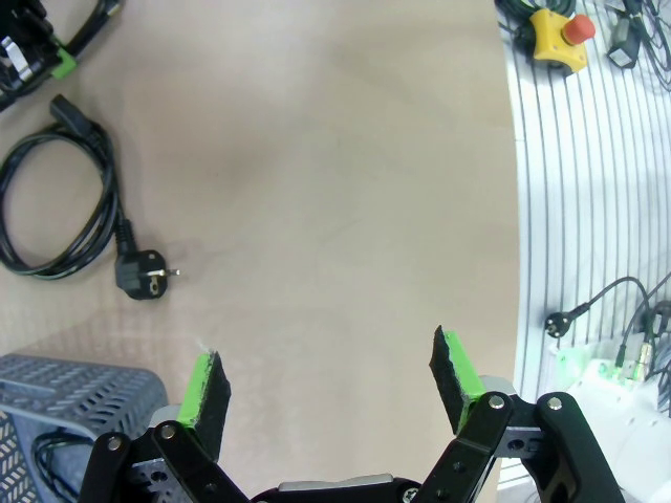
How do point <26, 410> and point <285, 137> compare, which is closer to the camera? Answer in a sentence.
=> The nearer one is point <26, 410>.
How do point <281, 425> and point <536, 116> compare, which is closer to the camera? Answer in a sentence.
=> The nearer one is point <281, 425>.
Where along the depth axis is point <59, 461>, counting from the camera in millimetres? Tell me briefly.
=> 279 millimetres.
